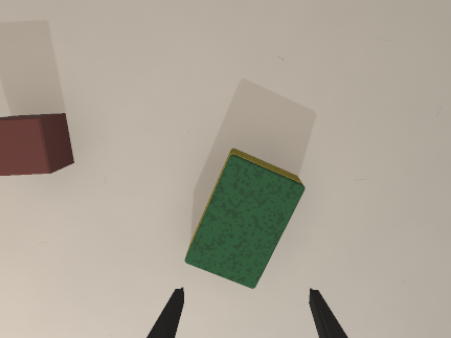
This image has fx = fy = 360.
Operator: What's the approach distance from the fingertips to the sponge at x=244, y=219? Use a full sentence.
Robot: Ignoring sideways offset, the sponge at x=244, y=219 is ahead of the fingertips along the approach axis by 107 mm.
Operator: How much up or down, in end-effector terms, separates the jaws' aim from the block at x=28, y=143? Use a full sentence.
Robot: In the wrist camera image, the vertical offset of the block at x=28, y=143 from the gripper's pointing line is 52 mm up.
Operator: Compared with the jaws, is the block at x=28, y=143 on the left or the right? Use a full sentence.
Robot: From the hand's current position, the block at x=28, y=143 is to the left.
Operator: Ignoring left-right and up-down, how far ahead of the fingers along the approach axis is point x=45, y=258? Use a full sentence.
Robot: Moving straight along its axis, the tool tip reaches the level of point x=45, y=258 after 138 mm.
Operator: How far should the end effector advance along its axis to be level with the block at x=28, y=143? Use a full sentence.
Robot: For the fingertips to be even with the block at x=28, y=143, the arm must advance 101 mm.
